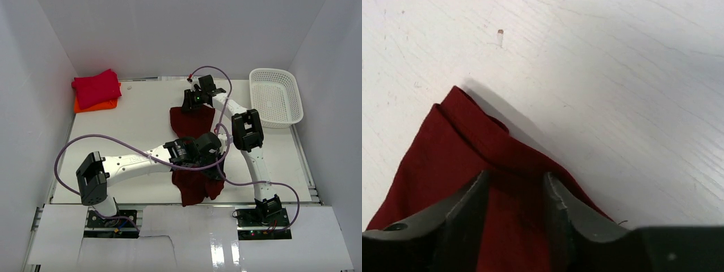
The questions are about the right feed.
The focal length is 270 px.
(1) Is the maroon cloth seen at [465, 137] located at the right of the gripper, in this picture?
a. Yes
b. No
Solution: b
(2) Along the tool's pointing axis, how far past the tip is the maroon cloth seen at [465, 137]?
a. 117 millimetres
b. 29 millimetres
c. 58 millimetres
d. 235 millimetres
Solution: b
